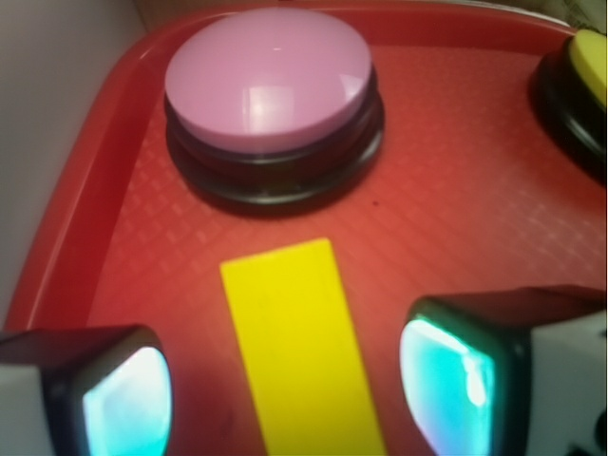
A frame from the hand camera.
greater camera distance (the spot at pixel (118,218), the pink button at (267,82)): the spot at pixel (118,218)
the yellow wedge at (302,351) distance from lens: 0.082 m
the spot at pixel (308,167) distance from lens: 0.101 m
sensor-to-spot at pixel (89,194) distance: 0.114 m
